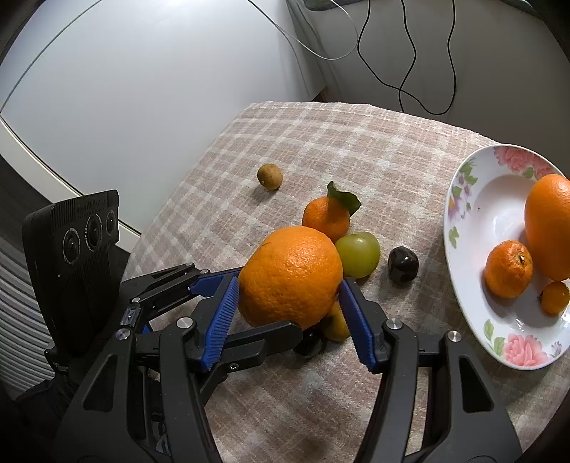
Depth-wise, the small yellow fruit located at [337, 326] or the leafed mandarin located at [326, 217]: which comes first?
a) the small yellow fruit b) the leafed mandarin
a
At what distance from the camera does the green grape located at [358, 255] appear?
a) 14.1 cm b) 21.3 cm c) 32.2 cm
a
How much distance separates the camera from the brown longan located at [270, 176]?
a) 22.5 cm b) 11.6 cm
a
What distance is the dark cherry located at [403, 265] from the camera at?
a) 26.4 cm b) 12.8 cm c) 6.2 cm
b
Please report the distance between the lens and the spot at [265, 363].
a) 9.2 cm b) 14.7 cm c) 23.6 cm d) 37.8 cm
b
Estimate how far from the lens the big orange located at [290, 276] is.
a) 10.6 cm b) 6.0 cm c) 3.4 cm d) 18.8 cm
a
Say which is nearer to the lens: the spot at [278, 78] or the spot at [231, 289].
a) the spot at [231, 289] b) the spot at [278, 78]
a
